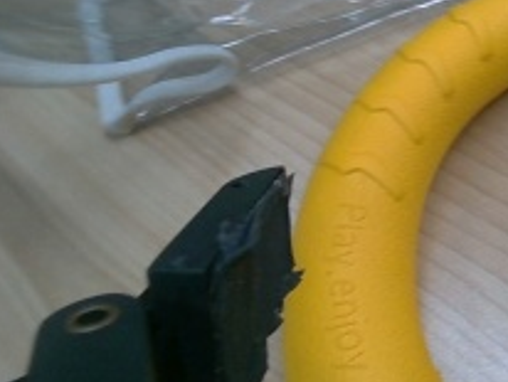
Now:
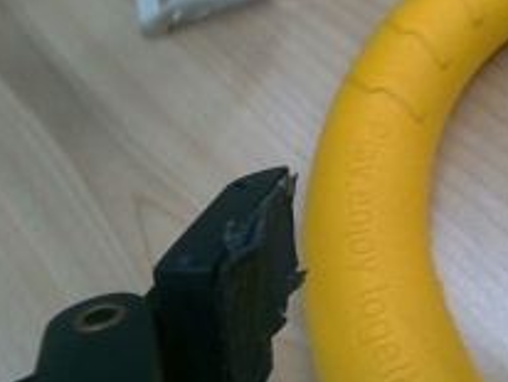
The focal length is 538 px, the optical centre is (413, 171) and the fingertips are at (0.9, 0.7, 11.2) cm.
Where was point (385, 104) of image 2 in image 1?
[362, 185]
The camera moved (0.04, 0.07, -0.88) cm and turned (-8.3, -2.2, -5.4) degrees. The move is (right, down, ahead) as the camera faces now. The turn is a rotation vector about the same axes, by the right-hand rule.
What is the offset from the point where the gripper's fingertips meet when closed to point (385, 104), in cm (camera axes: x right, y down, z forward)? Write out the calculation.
Match in image 1: (362, 185)
Lens distortion: small
With the camera's turn undone = (362, 185) rotated by (8.3, 2.2, 5.4) degrees = (385, 103)
Parallax in y = 103 - 104 = -1 px, too small to triangulate
Depth ≈ 17.9 cm
Right of the camera = (x - centre x) * depth / focal length = (385 - 413) * 17.9 / 538 = -0.9 cm
Down from the camera = (y - centre y) * depth / focal length = (104 - 171) * 17.9 / 538 = -2.2 cm
From the fingertips = (right, down, depth) - fingertips = (-0.9, -2.2, 17.9) - (0.9, 0.7, 11.2) = (-1.8, -2.9, 6.7) cm
Is that point where the fingertips would close? no
